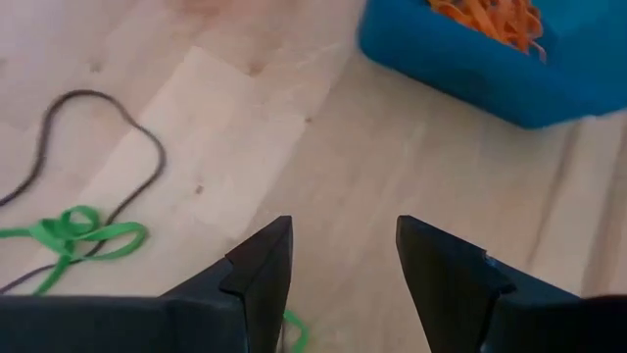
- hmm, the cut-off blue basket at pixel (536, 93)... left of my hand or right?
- right
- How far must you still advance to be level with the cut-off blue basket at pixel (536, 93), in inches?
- roughly 4.5 inches
